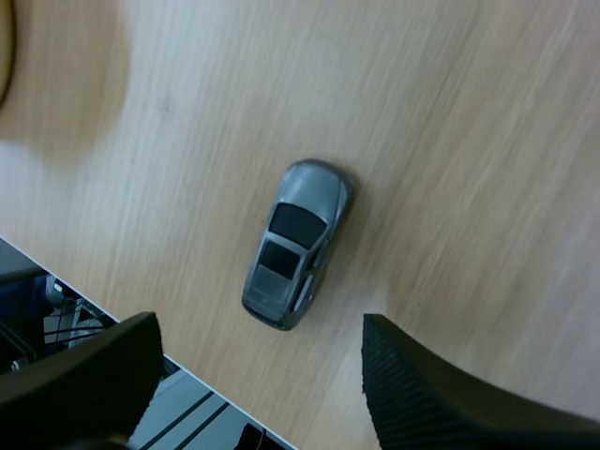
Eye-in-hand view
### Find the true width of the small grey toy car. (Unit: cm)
2.5 centimetres

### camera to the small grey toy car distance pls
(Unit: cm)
13.2 centimetres

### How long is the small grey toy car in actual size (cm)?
6.6 centimetres

